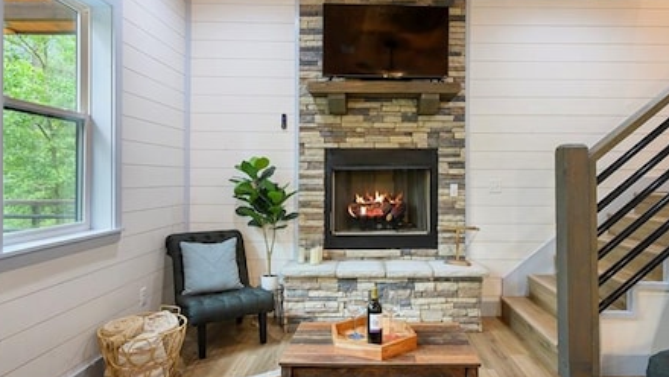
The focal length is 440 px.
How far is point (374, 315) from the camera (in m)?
2.184
